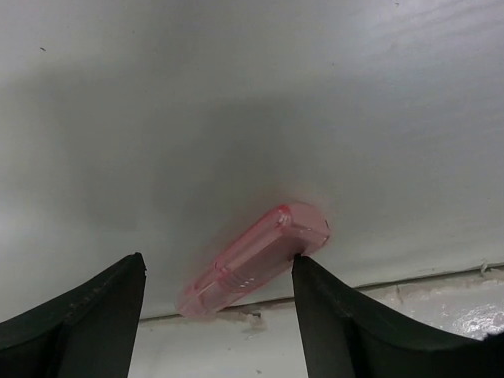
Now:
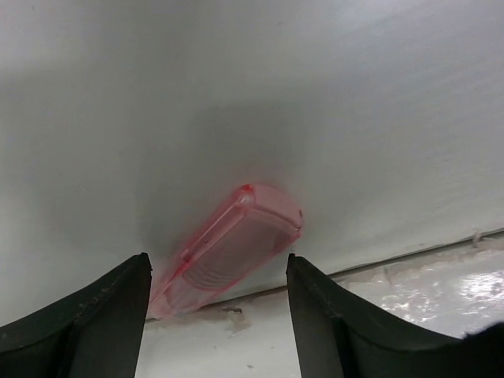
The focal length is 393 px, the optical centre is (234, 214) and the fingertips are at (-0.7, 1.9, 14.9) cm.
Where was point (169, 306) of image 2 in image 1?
[202, 306]
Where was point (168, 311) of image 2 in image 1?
[200, 310]
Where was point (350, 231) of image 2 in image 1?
[369, 248]
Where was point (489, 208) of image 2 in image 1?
[497, 241]
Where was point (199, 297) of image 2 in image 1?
[227, 300]
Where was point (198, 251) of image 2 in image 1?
[234, 261]
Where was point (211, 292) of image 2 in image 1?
[238, 296]
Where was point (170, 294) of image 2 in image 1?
[205, 296]
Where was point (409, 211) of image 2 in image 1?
[425, 236]
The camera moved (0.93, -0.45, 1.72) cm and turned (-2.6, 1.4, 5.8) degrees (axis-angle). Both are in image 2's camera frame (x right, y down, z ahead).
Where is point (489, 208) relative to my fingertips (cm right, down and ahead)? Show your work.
Match in image 1: (497, 241)
Lens distortion: small
Corrected for the turn = (497, 241) rotated by (2.6, -1.4, -5.8) degrees = (484, 197)
Shift in y = 197 − 208 = -11 px
Pixels from centre = 197 − 214 = -17 px
Depth = (focal length × move down − pixels from centre × move ahead) ÷ shift = (393 × (-0.45) − (-17) × 1.72) ÷ (-11) = (-176.85 − (-29.24)) ÷ (-11) = -147.61 ÷ (-11) = 13.4 cm
Right of the camera = (x − centre x) × depth ÷ focal length = (489 − 234) × 13.4 ÷ 393 = 8.7 cm
Down from the camera = (y − centre y) × depth ÷ focal length = (208 − 214) × 13.4 ÷ 393 = -0.2 cm
Offset = (right, down, depth) − fingertips = (8.7, -0.2, 13.4) − (-0.7, 1.9, 14.9) = (9.4, -2.1, -1.5) cm
Is that point where the fingertips would close? no
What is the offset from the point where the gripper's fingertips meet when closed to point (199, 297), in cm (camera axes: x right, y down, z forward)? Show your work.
Match in image 1: (227, 300)
Lens distortion: small
Corrected for the turn = (227, 300) rotated by (2.6, -1.4, -5.8) degrees = (225, 282)
Shift in x = 225 − 199 = 26 px
Pixels from centre = 225 − 234 = -9 px
Depth = (focal length × move right − pixels from centre × move ahead) ÷ shift = (393 × 0.93 − (-9) × 1.72) ÷ 26 = (365.49 − (-15.48)) ÷ 26 = 380.97 ÷ 26 = 14.7 cm
Right of the camera = (x − centre x) × depth ÷ focal length = (199 − 234) × 14.7 ÷ 393 = -1.3 cm
Down from the camera = (y − centre y) × depth ÷ focal length = (297 − 214) × 14.7 ÷ 393 = 3.1 cm
Offset = (right, down, depth) − fingertips = (-1.3, 3.1, 14.7) − (-0.7, 1.9, 14.9) = (-0.6, 1.2, -0.2) cm
Is that point where the fingertips would close? yes
